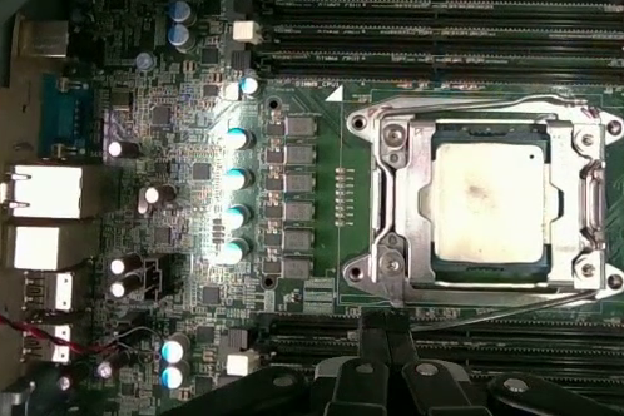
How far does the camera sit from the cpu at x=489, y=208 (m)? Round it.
0.17
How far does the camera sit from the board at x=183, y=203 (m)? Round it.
0.19
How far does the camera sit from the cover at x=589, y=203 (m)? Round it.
0.18
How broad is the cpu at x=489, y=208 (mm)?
43
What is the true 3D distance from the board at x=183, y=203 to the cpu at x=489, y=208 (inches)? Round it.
4
